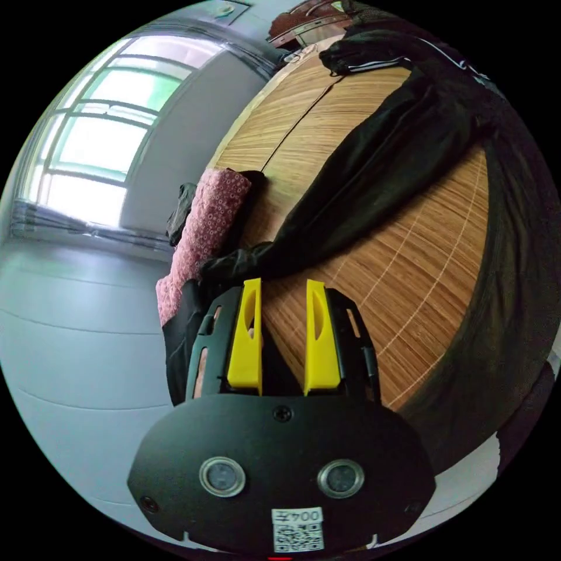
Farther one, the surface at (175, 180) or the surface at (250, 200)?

The farther one is the surface at (175, 180).

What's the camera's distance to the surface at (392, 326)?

Looks like 20.5 cm.

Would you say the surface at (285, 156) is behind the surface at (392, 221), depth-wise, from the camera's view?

yes

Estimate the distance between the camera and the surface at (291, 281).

It's about 34.3 cm away.

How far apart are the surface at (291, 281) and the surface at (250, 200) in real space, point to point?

I get 28.4 cm.

